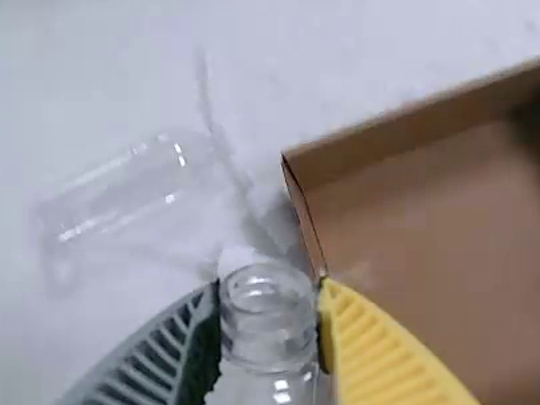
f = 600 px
Q1. Estimate how far from the lens the cardboard box at (x=463, y=238) is. Roughly is fine.
A1. 0.32 meters.

Q2. Is the spot at pixel (x=341, y=258) less than 0.7 meters out from the lens? (Y/N)
A2. Y.

Q3. I want to know how far the spot at pixel (x=357, y=215) is from the camera. Roughly is fine.
A3. 0.32 meters.

